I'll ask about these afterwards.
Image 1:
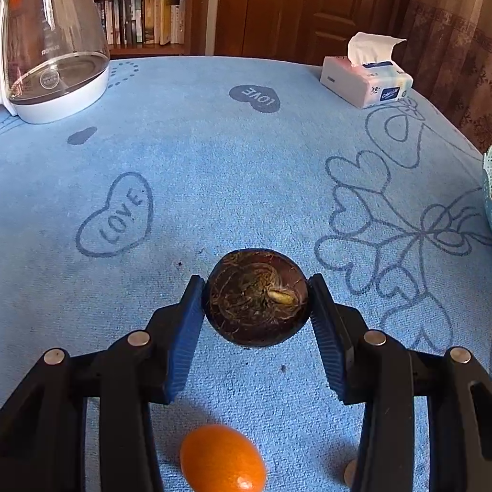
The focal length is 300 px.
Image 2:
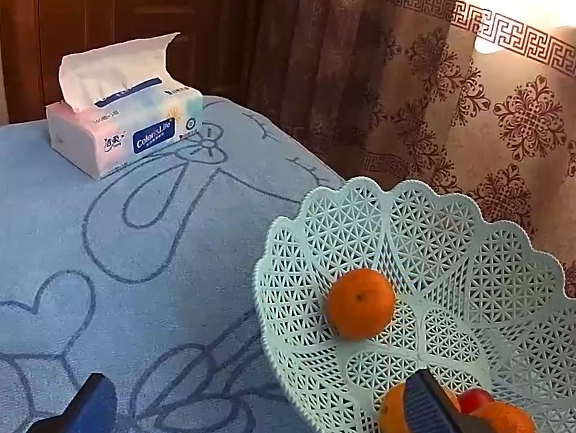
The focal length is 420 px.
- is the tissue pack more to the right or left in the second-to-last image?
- Right
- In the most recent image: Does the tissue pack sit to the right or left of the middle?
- Left
